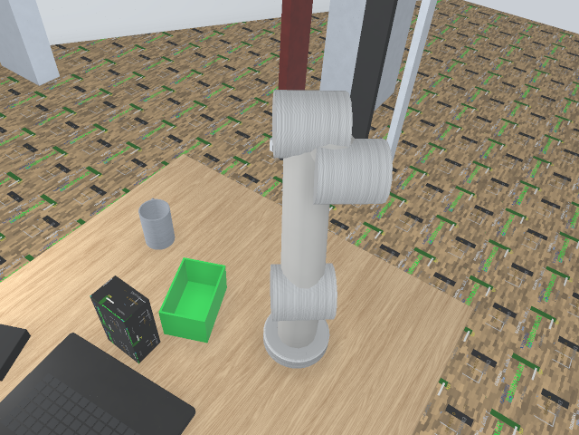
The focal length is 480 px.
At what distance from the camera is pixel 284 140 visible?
2.408ft

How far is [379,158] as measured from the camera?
29.32 inches

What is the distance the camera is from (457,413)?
1788 mm

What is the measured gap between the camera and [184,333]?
1.018m

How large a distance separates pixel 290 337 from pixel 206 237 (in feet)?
1.294

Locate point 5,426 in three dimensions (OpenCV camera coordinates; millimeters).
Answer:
(-522, 384, 874)

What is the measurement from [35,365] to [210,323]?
35.9 centimetres

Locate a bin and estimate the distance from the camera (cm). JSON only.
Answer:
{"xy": [194, 300], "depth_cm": 109.6}

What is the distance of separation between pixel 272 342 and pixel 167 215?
397 mm

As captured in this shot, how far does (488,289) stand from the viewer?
7.215ft

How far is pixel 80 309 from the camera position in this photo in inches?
41.97

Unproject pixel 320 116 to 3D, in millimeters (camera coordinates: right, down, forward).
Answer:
(48, -154, 726)

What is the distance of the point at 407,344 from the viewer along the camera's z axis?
105.2cm

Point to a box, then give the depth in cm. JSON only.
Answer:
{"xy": [127, 318], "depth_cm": 87.2}

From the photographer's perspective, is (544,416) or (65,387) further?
(544,416)

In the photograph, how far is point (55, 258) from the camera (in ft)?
3.803

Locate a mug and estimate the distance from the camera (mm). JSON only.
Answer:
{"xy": [159, 228], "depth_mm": 1145}

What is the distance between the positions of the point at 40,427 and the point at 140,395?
18.1cm

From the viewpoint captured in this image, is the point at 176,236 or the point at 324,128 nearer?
the point at 324,128

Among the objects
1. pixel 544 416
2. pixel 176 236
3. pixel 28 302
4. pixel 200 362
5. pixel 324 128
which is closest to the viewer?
pixel 324 128
